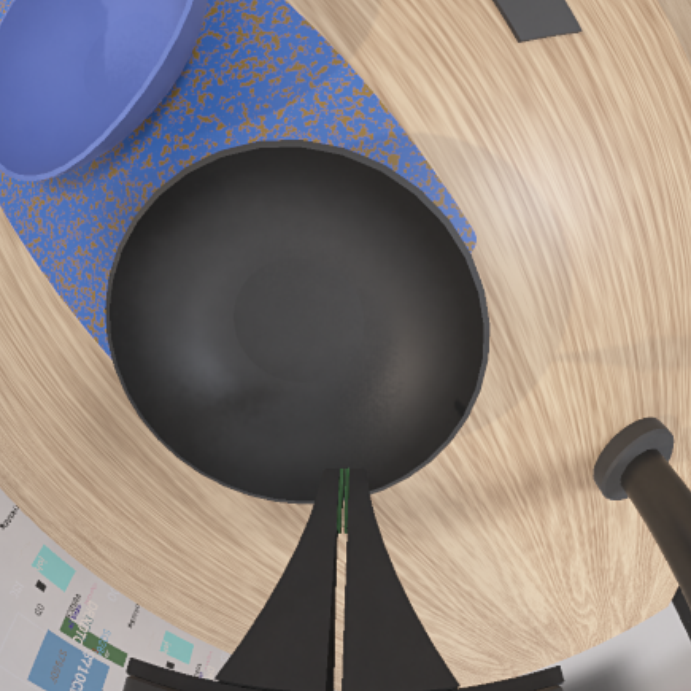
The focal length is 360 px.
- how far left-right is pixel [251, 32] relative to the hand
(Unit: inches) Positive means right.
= -2.1
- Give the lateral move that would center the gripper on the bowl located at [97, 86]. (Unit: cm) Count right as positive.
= -15.8
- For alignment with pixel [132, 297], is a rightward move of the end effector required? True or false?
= false
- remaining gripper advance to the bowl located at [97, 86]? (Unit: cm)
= 9.4
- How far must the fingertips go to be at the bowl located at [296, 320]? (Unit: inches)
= 3.9
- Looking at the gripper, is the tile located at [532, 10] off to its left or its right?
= right
